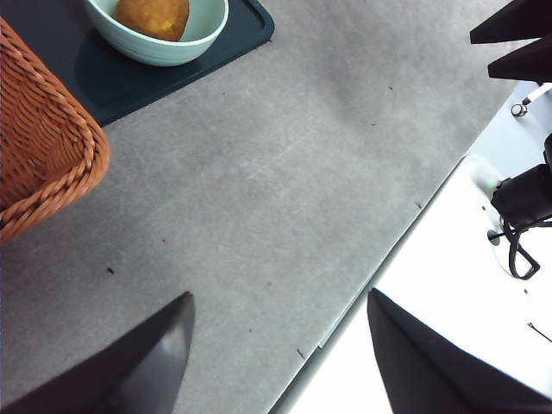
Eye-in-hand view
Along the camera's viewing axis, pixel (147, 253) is 11.6 in out.
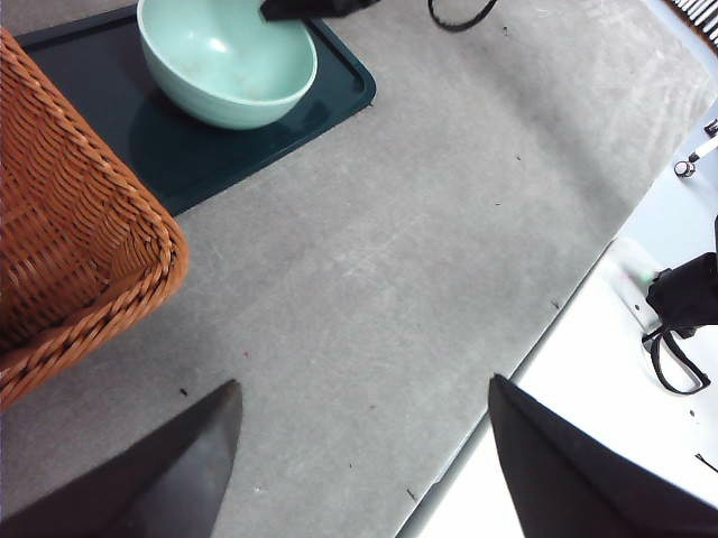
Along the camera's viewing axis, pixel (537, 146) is 21.5 in out.
